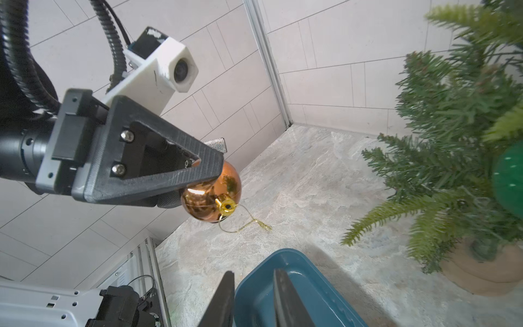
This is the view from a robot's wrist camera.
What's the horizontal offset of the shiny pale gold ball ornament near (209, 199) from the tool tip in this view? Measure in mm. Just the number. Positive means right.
-33
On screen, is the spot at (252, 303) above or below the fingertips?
below
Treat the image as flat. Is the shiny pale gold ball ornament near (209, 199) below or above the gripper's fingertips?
above
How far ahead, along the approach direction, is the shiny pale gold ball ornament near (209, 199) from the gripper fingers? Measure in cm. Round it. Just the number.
5
